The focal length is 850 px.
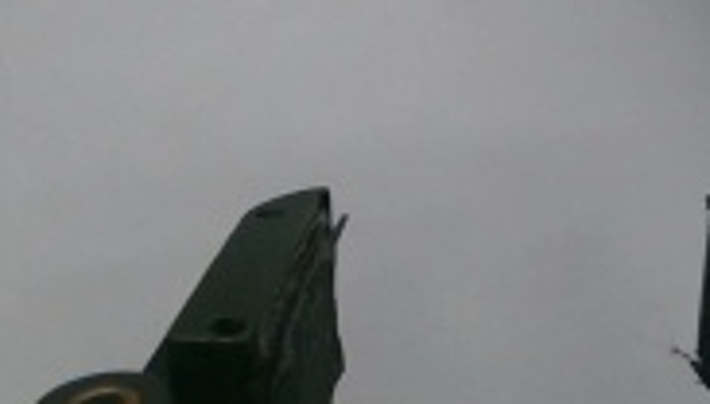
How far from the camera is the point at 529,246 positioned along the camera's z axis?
0.17 metres

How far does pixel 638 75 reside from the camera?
20.3 centimetres

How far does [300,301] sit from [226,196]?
10.2cm

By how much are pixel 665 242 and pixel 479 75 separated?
0.06 metres

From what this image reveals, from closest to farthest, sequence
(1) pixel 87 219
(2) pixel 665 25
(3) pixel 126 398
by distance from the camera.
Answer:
(3) pixel 126 398, (1) pixel 87 219, (2) pixel 665 25

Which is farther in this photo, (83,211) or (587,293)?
(83,211)

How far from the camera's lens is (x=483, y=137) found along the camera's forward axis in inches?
7.58

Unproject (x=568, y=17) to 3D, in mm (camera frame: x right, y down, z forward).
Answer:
(57, -49, 219)

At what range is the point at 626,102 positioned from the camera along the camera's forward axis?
0.20 metres

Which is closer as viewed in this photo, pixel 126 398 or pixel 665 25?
pixel 126 398

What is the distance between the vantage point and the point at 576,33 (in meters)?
0.21

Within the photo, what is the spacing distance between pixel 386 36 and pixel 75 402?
158mm

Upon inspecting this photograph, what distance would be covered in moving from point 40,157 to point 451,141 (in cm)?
9.2

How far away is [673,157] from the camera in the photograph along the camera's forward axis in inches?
7.31

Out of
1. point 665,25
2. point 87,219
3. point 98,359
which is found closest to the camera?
point 98,359

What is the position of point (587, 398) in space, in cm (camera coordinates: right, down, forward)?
(4.3, 3.6, 15.0)

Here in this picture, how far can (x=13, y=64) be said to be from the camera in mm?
216

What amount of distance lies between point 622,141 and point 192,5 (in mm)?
118

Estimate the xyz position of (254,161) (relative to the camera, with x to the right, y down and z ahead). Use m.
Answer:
(-0.022, -0.009, 0.192)

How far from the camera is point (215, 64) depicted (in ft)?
0.70

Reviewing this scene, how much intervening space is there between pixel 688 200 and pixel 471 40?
70mm

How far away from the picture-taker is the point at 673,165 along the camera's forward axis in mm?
184

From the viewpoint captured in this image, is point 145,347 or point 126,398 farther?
point 145,347
